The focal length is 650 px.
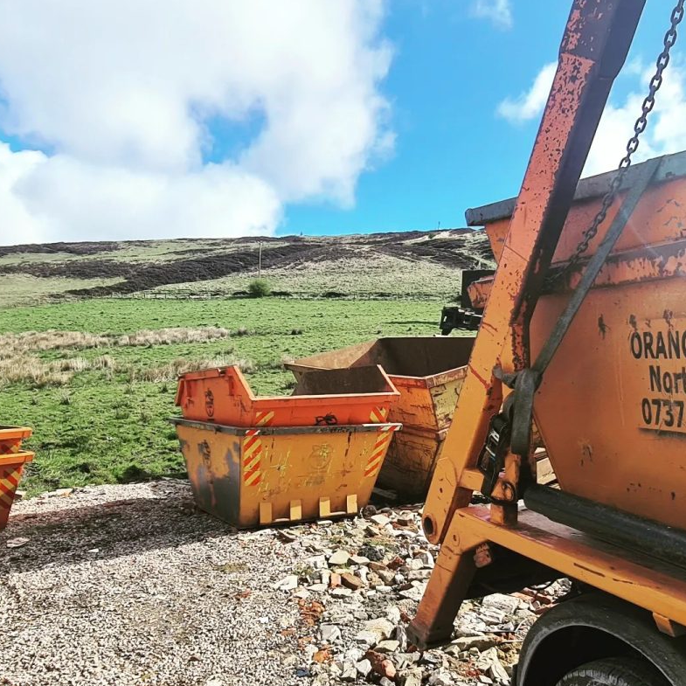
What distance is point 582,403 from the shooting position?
2571 millimetres

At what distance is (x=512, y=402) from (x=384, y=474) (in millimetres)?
5102

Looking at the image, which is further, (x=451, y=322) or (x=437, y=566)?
(x=451, y=322)

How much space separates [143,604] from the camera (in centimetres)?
487

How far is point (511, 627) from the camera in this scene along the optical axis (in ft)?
14.4

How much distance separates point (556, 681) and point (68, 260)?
270 ft

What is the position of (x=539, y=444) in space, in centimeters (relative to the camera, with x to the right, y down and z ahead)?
(186, 95, 628)

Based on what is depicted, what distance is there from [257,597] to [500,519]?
2837mm

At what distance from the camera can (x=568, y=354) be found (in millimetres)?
2598

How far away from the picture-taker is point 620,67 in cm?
235

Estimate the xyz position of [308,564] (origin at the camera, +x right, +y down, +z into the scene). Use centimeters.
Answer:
(-28, 179, 544)

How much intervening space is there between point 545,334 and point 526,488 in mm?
624

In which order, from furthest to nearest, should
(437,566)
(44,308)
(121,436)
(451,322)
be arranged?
(44,308) → (121,436) → (451,322) → (437,566)

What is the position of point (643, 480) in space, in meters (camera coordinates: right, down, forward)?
(1.08, 0.49, 2.39)

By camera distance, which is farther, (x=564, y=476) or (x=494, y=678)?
(x=494, y=678)

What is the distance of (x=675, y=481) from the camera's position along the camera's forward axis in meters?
2.27

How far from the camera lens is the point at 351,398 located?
6236 mm

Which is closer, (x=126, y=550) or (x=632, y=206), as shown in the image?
(x=632, y=206)

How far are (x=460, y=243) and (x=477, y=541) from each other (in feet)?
250

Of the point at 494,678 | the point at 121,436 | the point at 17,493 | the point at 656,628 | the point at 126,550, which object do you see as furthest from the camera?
the point at 121,436

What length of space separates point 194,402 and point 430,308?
3279 centimetres

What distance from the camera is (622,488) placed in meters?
2.48

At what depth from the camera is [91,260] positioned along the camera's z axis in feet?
251
